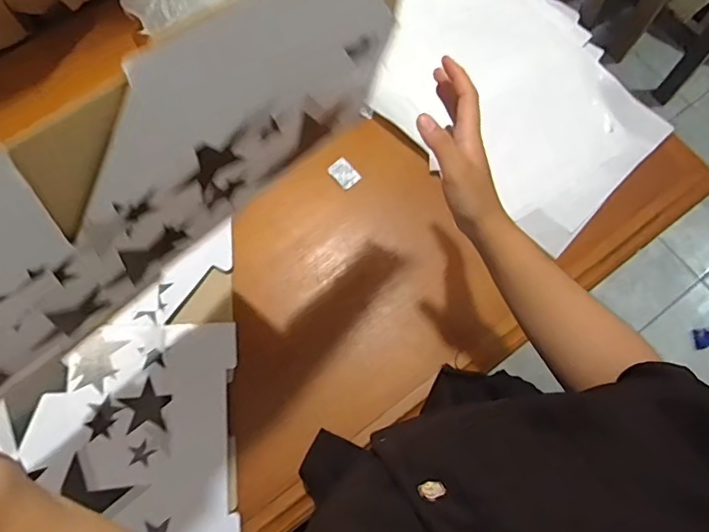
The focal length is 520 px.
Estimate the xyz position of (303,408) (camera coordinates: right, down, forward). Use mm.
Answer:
(-62, 173, 634)

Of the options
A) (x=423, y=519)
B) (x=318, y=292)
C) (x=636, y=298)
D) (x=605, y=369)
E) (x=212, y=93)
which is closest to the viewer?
(x=423, y=519)

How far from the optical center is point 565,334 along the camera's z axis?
1.429 feet

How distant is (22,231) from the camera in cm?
24.9

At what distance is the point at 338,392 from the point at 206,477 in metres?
0.176

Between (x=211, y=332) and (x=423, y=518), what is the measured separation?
431mm

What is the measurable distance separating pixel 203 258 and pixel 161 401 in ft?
0.593

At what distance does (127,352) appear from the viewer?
613mm

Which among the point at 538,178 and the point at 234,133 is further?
the point at 538,178

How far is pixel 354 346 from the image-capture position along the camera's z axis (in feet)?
2.148

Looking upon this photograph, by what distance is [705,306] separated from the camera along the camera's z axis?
53.21 inches

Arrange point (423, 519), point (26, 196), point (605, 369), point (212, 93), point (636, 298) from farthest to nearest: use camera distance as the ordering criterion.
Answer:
point (636, 298) → point (605, 369) → point (212, 93) → point (423, 519) → point (26, 196)

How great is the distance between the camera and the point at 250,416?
24.32 inches

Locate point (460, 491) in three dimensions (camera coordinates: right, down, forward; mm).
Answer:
(57, 122, 280)

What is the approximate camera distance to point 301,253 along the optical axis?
2.232 feet

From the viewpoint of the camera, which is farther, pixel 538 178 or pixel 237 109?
pixel 538 178

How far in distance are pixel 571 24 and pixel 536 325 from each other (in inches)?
19.97

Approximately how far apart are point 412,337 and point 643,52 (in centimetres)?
140.8

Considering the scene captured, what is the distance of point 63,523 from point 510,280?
37.0 cm

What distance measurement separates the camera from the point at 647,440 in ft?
0.828

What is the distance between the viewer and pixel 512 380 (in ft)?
1.545

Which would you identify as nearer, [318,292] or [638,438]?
[638,438]

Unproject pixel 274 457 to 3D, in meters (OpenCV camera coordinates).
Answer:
(-0.093, 0.223, 0.608)
